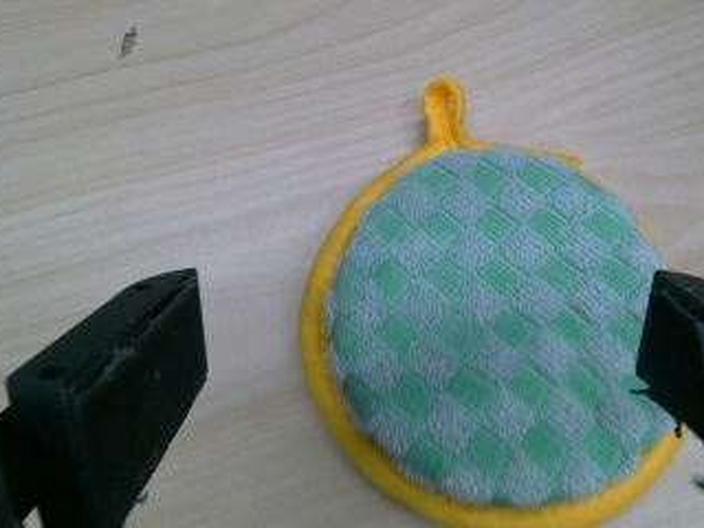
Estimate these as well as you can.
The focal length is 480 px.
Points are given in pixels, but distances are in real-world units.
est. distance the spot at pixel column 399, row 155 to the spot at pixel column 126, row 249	10.7 centimeters
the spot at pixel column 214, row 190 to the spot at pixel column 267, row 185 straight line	2.0 centimeters
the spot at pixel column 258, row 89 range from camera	19.5 centimeters
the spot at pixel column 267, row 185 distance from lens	18.2 centimeters
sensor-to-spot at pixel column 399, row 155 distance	18.3 centimeters
